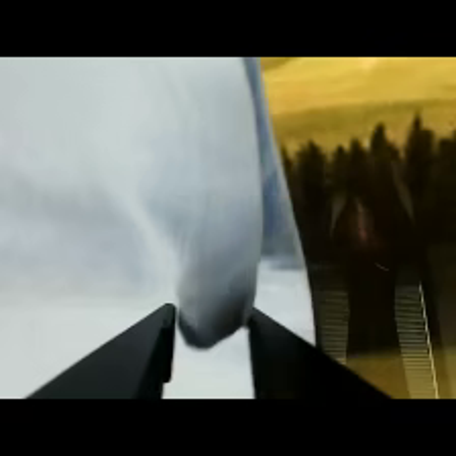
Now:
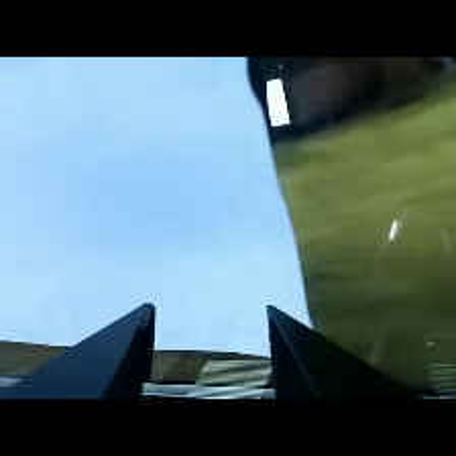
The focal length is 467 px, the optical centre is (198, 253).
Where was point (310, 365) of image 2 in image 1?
on the gripper
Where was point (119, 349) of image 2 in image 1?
on the gripper
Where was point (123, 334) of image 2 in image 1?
on the gripper
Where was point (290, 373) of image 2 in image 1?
on the gripper
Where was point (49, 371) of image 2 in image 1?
on the gripper
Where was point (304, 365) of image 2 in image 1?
on the gripper
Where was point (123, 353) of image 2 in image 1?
on the gripper
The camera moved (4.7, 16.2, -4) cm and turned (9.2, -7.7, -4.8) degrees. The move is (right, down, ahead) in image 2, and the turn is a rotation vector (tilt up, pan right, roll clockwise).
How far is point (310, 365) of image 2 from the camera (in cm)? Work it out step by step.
Same point in image 1: it moves with the camera, so can't triangulate
Depth by eye: about 11.6 cm
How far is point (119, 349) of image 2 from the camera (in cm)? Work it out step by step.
Same point in image 1: it moves with the camera, so can't triangulate
Depth by eye: about 12.5 cm
